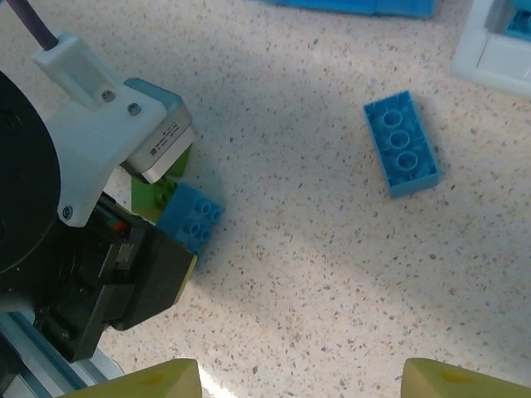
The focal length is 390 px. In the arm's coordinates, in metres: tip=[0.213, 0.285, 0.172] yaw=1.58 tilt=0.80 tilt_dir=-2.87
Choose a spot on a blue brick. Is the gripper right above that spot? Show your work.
Blue brick: at (405, 151)
Spot straight below the gripper: (369, 365)
Error right in the picture ≈ 0.034 m
Error up in the picture ≈ 0.131 m
Picture right, in the arm's axes = (cos(yaw), sin(yaw)) = (cos(1.58), sin(1.58)) = (-0.009, 1.000)
Picture up, in the arm's axes = (-sin(yaw), cos(yaw)) = (-1.000, -0.009)
Move = error right * picture right + error up * picture up = 0.034 * (-0.009, 1.000) + 0.131 * (-1.000, -0.009) = (-0.131, 0.033) m
New position = tip + move = (0.213, 0.285) + (-0.131, 0.033) = (0.082, 0.318) m
Length of the move = sqrt((-0.131)^2 + 0.033^2) = 0.135 m
Lined up (within 0.02 m)? 0.135 >= 0.02, so no
